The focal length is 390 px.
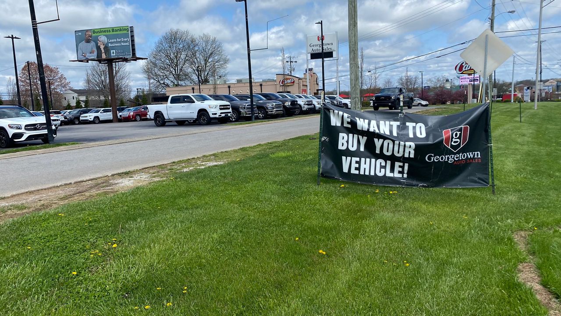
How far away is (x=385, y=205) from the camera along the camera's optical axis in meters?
5.36

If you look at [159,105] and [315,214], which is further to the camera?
[159,105]

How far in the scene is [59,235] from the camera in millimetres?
4301

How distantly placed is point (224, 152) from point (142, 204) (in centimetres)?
582

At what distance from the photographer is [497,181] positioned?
668 centimetres

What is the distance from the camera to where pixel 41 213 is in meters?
5.09

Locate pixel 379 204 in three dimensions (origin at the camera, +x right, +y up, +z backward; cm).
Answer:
(139, -65, -540)

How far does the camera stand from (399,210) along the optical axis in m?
5.14

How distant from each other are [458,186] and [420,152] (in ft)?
2.55

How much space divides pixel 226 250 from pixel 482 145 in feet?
14.1

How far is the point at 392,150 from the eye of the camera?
600cm

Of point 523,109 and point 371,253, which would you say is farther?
point 523,109

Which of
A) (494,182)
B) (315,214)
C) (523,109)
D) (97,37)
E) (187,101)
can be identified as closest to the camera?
(315,214)

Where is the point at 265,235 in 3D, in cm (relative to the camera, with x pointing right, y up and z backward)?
(-16, -85, -426)

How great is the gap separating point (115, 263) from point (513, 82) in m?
59.9

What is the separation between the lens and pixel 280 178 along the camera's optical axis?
6.91 m

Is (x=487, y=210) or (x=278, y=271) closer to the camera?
(x=278, y=271)

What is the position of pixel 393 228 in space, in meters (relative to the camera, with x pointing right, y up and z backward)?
(1.32, -0.82, -4.49)

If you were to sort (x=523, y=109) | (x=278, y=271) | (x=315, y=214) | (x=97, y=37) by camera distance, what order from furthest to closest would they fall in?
(x=97, y=37) > (x=523, y=109) > (x=315, y=214) > (x=278, y=271)

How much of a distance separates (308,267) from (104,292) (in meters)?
1.75

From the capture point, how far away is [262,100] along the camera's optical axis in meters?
29.4

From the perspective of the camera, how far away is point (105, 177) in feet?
26.1

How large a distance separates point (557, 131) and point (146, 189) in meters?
16.7
